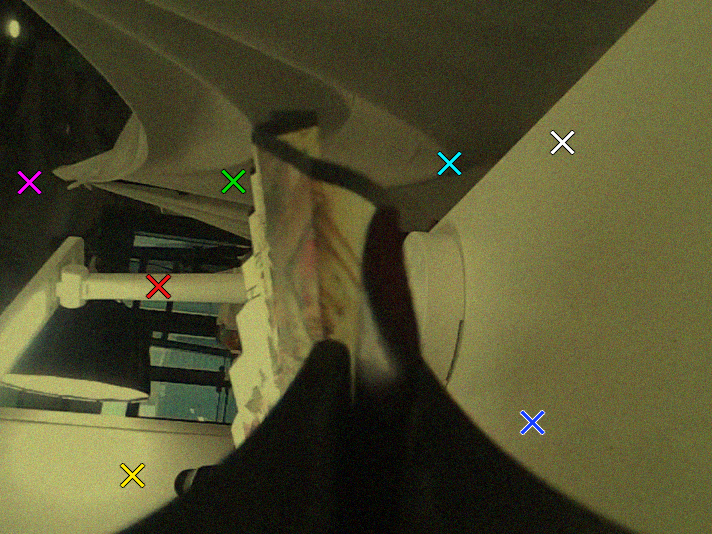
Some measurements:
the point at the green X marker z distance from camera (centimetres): 270
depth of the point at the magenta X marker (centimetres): 591
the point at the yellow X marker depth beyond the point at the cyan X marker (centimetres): 185
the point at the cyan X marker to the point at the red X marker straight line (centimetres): 191
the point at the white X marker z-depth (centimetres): 41
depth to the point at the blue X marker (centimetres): 40
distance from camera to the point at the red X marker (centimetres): 57
